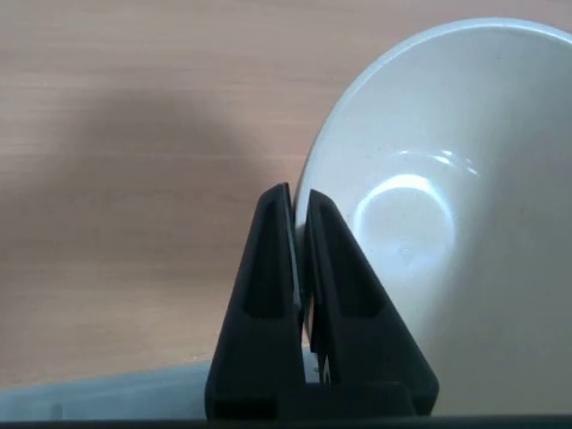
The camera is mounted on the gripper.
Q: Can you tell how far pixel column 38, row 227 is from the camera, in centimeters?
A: 23.1 centimeters
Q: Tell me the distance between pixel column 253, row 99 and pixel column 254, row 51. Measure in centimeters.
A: 6.2 centimeters
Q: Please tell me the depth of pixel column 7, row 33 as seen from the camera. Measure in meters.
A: 0.299 meters
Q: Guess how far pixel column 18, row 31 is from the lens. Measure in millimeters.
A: 302 millimeters
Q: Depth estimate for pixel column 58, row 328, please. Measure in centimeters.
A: 20.7 centimeters
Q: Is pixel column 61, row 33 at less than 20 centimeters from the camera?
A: No
